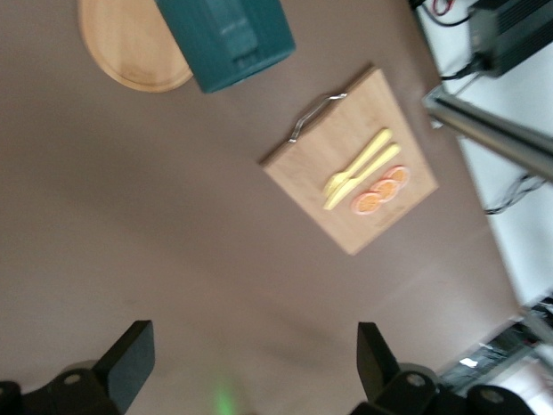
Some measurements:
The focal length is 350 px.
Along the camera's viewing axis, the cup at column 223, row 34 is 21.2 centimeters out.
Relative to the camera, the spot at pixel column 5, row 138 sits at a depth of 42.8 centimeters.
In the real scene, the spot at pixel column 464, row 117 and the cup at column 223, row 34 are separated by 48.7 centimeters, point to point.
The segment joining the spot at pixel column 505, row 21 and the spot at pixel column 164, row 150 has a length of 54.8 centimeters.
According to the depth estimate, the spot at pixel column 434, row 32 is 55.6 centimeters from the camera.
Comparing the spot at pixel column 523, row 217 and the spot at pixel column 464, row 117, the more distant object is the spot at pixel column 523, row 217.
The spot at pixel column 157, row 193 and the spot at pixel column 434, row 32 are 51.3 centimeters apart.
